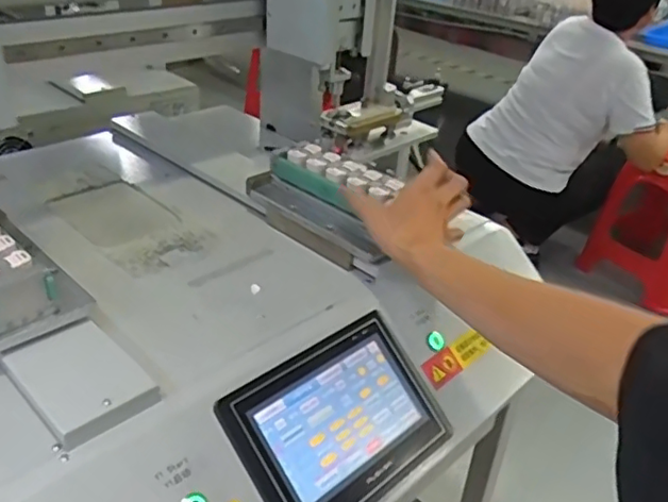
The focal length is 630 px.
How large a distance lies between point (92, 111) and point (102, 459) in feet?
2.669

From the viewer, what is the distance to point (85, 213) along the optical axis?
775 millimetres

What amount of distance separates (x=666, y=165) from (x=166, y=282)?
1.877 metres

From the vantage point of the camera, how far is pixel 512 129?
207.6cm

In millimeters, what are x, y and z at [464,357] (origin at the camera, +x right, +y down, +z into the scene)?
(141, 116, 677)

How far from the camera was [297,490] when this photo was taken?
1.685ft

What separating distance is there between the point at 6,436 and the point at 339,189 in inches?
15.08

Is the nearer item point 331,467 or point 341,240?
point 331,467

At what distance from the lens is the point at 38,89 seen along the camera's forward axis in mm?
1058

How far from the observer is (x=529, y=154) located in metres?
2.059

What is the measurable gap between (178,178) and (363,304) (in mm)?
371

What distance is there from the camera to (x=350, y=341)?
602 millimetres

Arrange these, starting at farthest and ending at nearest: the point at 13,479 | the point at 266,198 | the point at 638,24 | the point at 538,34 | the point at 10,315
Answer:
the point at 538,34, the point at 638,24, the point at 266,198, the point at 10,315, the point at 13,479

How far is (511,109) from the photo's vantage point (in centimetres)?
207.7

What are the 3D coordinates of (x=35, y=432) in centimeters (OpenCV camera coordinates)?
(-22.7, 13.8, 47.6)

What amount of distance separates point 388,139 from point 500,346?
457 millimetres

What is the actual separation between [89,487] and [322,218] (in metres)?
0.381

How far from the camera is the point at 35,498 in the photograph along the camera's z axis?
1.400 feet

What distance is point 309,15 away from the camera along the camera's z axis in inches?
29.58

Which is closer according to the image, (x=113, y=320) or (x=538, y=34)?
(x=113, y=320)

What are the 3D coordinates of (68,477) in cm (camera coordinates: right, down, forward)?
(-18.8, 16.0, 44.4)

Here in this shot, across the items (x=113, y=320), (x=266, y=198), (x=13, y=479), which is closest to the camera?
(x=13, y=479)

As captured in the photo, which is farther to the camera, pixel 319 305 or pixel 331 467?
pixel 319 305
